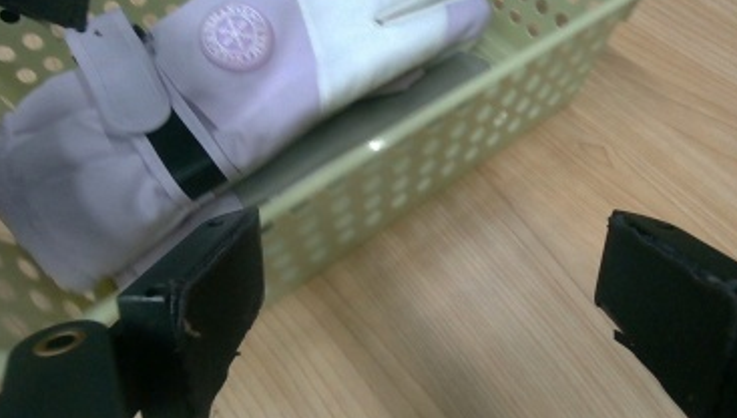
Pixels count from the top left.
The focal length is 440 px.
Question: depth of the point at <199, 91>
Round it. Answer in a sentence.
Answer: It's about 18cm away.

Question: whether the point at <354, 248> is farther from the viewer than the point at <179, 165>
Answer: yes

Question: Which has the lower depth value, the point at <21, 123> or the point at <645, 31>? Tell me briefly.
Answer: Looks like the point at <21, 123>.

Question: please estimate depth for the point at <97, 226>
Round it. Tell me briefly.
Answer: Maybe 16cm.

Question: Report the depth value at the point at <497, 374>. Round it. Tell me briefly.
Answer: Close to 19cm.

Question: What is the Euclidean distance between the point at <179, 165> and the point at <497, 374>? Round it. Answer in a sentence.
Answer: I'd say 16cm.

